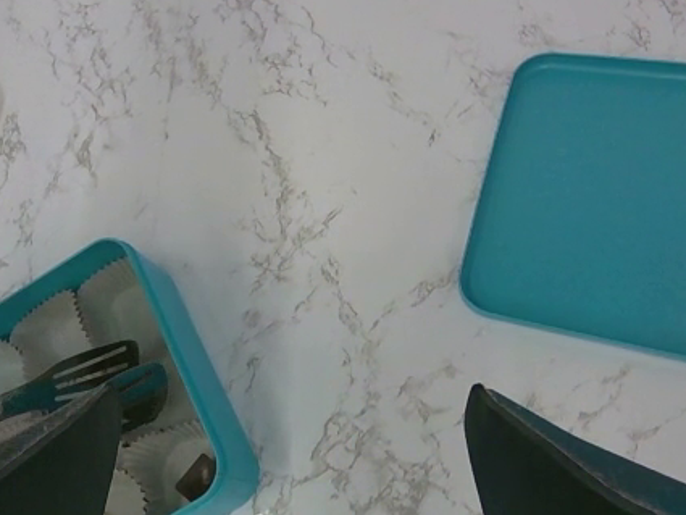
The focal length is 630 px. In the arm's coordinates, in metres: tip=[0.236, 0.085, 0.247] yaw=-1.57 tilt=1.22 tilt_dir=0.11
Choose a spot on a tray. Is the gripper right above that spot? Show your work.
Tray: pixel (646, 218)
Going straight down, the gripper lands at: (409, 483)
Error right in the image ≈ 0.150 m
Error up in the image ≈ 0.148 m
Image right, in the arm's axes = (cos(yaw), sin(yaw)) = (cos(-1.57), sin(-1.57)) = (0.001, -1.000)
Image up, in the arm's axes = (-sin(yaw), cos(yaw)) = (1.000, 0.001)
Move = error right × image right + error up × image up = 0.150 × (0.001, -1.000) + 0.148 × (1.000, 0.001) = (0.148, -0.150) m
Goal = tip + move = (0.236, 0.085) + (0.148, -0.150) = (0.384, -0.065) m
Length of the move = √(0.148² + (-0.150)²) = 0.211 m
Lined up (within 0.02 m)? 0.211 ≥ 0.02, so no
